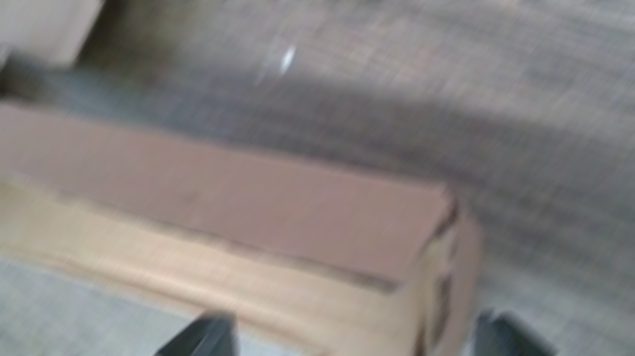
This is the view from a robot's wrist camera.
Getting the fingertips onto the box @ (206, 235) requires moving 33 millimetres to the left, 0 millimetres up and 33 millimetres forward.
